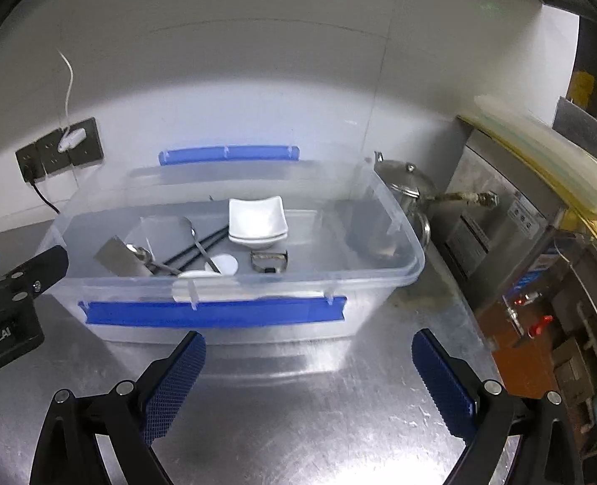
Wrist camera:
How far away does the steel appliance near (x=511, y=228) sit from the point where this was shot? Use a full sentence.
Looking through the camera, the steel appliance near (x=511, y=228) is about 0.312 m away.
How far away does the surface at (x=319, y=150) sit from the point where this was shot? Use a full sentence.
Looking through the camera, the surface at (x=319, y=150) is about 0.440 m away.
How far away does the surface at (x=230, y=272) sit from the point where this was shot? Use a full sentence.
Looking through the camera, the surface at (x=230, y=272) is about 0.344 m away.
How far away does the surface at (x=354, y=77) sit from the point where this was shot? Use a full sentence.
Looking through the camera, the surface at (x=354, y=77) is about 0.355 m away.
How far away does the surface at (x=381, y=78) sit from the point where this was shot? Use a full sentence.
Looking through the camera, the surface at (x=381, y=78) is about 0.358 m away.
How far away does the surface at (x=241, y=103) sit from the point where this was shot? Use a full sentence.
Looking through the camera, the surface at (x=241, y=103) is about 0.361 m away.
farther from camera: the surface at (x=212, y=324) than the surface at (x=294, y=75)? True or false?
False.
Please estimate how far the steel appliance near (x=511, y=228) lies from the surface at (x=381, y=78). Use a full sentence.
Measured point to point, the steel appliance near (x=511, y=228) and the surface at (x=381, y=78) are 0.330 m apart.
